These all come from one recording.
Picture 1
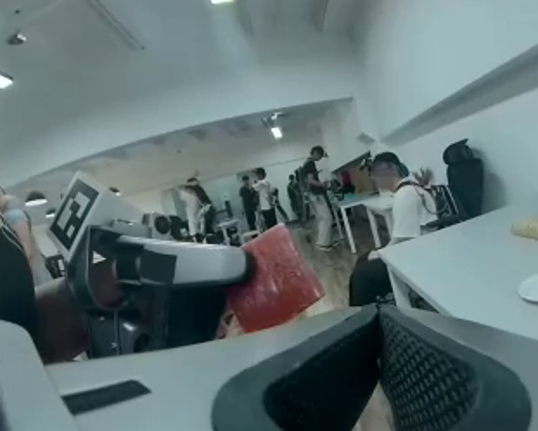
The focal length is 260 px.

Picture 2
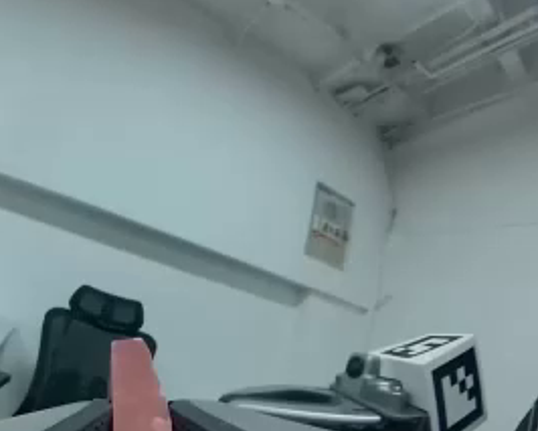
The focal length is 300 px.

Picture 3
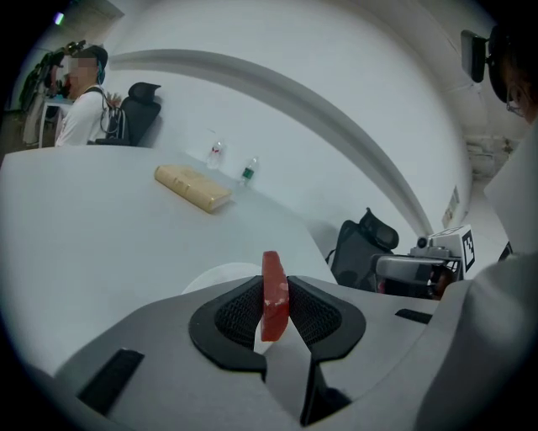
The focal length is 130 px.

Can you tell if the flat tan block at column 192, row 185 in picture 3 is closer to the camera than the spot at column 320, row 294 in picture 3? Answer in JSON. {"value": false}
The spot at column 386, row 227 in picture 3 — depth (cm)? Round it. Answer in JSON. {"value_cm": 68}
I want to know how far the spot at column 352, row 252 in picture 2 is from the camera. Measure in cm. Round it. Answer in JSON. {"value_cm": 244}
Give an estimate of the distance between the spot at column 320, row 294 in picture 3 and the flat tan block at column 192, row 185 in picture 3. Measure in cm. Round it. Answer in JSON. {"value_cm": 36}
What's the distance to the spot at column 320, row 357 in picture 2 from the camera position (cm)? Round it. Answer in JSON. {"value_cm": 221}
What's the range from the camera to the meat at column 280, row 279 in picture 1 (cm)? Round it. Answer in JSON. {"value_cm": 16}
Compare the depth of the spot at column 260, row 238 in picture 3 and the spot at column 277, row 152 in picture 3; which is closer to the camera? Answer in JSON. {"value": "spot at column 260, row 238 in picture 3"}
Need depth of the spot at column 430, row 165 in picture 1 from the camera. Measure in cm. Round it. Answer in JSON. {"value_cm": 208}
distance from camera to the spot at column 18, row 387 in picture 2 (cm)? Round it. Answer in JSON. {"value_cm": 103}
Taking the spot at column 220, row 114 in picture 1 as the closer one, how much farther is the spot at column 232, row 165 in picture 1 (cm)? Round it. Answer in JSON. {"value_cm": 182}
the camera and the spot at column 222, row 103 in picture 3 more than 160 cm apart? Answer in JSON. {"value": false}
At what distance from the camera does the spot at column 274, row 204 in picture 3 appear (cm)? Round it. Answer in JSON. {"value_cm": 79}
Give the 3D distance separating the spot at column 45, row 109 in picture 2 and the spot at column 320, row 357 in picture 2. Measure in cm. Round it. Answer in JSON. {"value_cm": 238}
